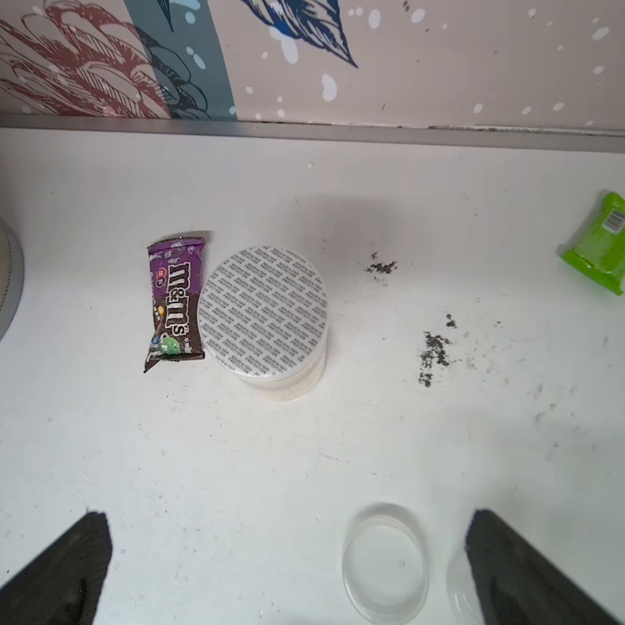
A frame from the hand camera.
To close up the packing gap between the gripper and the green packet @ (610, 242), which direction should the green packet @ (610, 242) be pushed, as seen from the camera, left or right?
left
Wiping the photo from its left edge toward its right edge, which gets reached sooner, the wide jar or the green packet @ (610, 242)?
the wide jar
